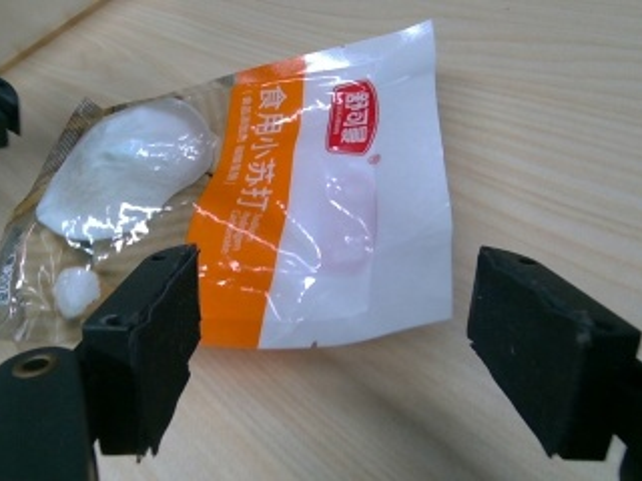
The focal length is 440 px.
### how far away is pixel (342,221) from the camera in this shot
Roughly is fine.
The estimated depth of pixel (342,221) from the camera is 16 cm.

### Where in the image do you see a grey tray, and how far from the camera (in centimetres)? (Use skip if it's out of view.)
skip

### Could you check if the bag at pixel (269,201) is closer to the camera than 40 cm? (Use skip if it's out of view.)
Yes.

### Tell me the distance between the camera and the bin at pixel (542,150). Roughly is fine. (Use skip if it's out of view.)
skip

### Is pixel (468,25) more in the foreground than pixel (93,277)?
No.

